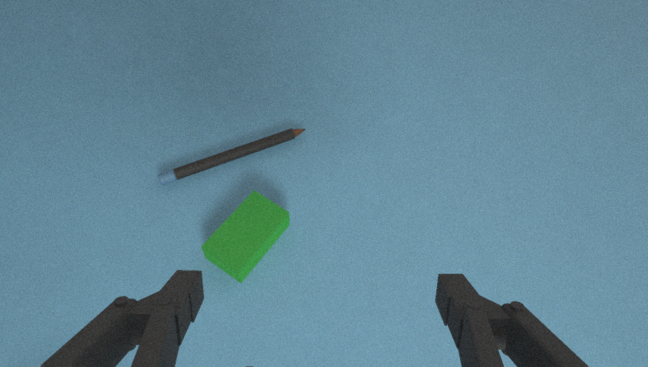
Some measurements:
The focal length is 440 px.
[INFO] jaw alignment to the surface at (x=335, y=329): right by 9mm, then down by 99mm
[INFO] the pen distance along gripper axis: 203mm
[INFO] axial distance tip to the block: 132mm
